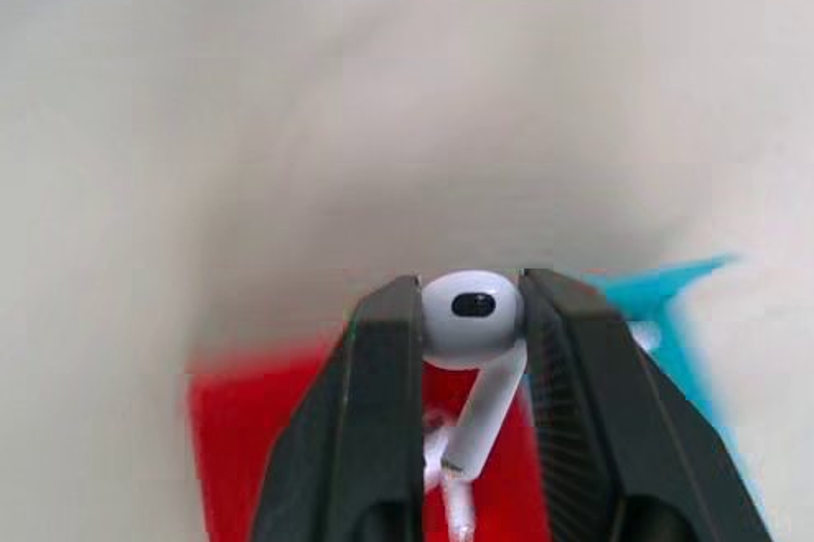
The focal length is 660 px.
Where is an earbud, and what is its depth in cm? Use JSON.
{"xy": [472, 307], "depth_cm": 9.6}
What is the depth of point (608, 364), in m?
0.069
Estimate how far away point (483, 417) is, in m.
0.108
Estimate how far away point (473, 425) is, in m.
0.109
